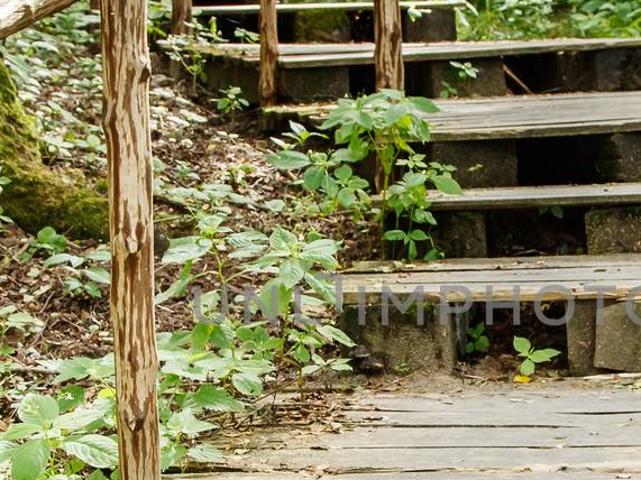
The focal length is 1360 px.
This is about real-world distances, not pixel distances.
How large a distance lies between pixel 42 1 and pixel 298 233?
2.05m

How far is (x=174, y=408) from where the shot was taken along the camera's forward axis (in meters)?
3.18

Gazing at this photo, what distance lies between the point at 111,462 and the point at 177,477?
0.97 feet

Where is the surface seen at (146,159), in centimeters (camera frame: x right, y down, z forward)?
(-32, -15, 260)

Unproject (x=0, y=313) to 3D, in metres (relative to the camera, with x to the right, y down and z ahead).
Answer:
(-0.89, 0.21, 3.91)

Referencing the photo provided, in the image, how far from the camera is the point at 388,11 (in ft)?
15.2

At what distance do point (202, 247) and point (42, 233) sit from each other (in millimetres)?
1113

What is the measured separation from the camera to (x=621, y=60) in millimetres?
5567

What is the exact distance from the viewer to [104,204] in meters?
4.56

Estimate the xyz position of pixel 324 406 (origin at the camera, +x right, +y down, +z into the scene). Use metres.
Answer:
(0.01, 0.41, 3.32)

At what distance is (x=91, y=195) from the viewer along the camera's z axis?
457cm

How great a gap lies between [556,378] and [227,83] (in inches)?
118

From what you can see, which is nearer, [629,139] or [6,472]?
[6,472]

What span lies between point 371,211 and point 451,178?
0.29 meters

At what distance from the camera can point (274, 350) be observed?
3319 mm

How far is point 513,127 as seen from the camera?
4341 millimetres

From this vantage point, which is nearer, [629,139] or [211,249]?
[211,249]

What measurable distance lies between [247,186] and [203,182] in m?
0.15

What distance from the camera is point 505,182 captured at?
437cm

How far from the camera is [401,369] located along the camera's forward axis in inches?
140
